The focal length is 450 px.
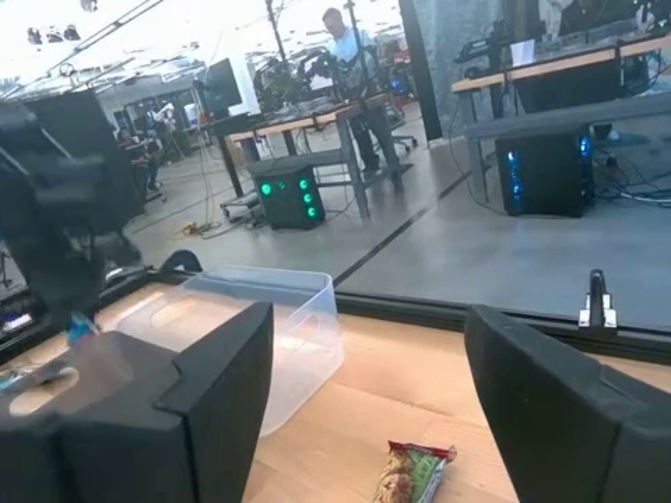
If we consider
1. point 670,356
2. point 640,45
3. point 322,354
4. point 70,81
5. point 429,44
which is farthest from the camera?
point 70,81

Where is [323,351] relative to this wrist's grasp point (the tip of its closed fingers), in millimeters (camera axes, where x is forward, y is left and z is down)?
(293, 21, 71)

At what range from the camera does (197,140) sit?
4381 mm

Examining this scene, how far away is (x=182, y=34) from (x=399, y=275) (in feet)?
10.397

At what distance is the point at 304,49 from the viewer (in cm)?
352.7

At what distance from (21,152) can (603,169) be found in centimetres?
305.1

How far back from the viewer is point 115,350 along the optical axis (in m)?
0.424

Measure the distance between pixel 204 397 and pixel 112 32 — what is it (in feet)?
16.585

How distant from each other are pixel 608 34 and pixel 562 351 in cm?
308.9

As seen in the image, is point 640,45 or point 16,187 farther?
point 640,45

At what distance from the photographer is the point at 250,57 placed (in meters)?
3.673

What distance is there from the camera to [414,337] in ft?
1.432

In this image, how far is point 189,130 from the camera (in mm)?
4390

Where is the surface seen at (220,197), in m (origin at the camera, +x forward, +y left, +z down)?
(4.501, 1.157, -0.540)

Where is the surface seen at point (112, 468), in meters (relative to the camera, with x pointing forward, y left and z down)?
(0.037, 0.019, 0.018)

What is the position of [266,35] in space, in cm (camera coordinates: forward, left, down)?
(360.2, 55.9, -174.2)

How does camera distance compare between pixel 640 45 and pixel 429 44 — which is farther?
pixel 429 44

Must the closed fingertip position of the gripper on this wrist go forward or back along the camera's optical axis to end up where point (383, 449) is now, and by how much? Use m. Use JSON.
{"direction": "forward", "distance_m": 0.210}

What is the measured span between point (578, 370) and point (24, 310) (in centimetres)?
53.7

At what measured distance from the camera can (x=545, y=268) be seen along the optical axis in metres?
2.195

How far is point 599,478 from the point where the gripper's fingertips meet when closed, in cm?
5.5

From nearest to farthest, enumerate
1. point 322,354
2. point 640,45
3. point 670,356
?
point 670,356, point 322,354, point 640,45

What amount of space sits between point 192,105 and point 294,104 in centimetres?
125.5

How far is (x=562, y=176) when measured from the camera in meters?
2.632

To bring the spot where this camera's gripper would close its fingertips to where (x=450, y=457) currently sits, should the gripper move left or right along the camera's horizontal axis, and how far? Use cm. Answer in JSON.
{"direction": "right", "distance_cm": 6.6}

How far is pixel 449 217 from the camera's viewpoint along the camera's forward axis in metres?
3.158

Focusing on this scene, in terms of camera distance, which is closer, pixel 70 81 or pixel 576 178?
pixel 576 178
